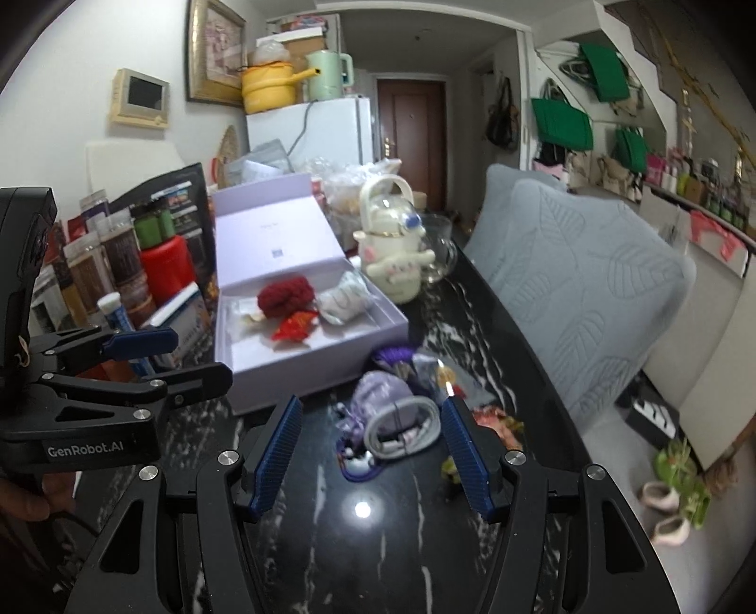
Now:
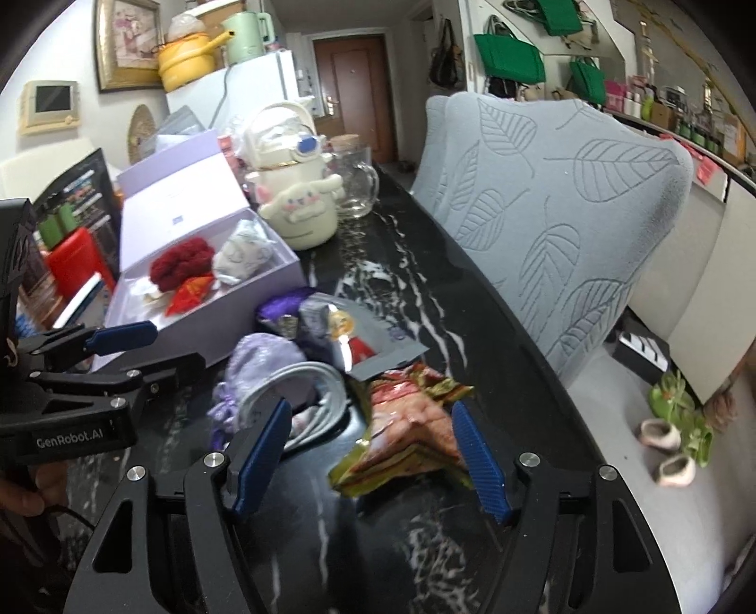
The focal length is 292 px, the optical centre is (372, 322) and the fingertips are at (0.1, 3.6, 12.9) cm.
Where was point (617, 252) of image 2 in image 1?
[630, 338]
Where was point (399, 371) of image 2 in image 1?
[482, 410]
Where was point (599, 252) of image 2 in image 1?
[616, 337]
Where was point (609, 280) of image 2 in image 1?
[621, 358]
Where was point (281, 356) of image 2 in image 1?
[400, 391]
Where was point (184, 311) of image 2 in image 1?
[293, 339]
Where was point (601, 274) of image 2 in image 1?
[616, 354]
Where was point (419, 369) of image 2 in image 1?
[493, 409]
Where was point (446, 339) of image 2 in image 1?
[503, 392]
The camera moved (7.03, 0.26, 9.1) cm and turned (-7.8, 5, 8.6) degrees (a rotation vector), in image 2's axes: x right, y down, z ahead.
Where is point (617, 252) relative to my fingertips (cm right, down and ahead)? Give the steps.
Same point in image 1: (630, 338)
Lens distortion: too large to triangulate
Estimated depth ≈ 19.9 cm
Right of the camera ≈ 23.5 cm
Down from the camera ≈ -6.7 cm
Offset = (right, down, depth) − fingertips = (23.5, -6.7, 19.9) − (0.1, 3.6, 12.9) = (23.4, -10.3, 7.0) cm
Between the fingers? no
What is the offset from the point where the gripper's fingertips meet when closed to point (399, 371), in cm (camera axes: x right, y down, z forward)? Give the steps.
Same point in image 1: (482, 410)
Lens distortion: too large to triangulate
Estimated depth ≈ 16.3 cm
Right of the camera = (x − centre x) × depth ÷ focal length = (399 − 372) × 16.3 ÷ 292 = 1.5 cm
Down from the camera = (y − centre y) × depth ÷ focal length = (371 − 322) × 16.3 ÷ 292 = 2.7 cm
Offset = (right, down, depth) − fingertips = (1.5, 2.7, 16.3) − (0.1, 3.6, 12.9) = (1.4, -0.9, 3.4) cm
Between the fingers? no
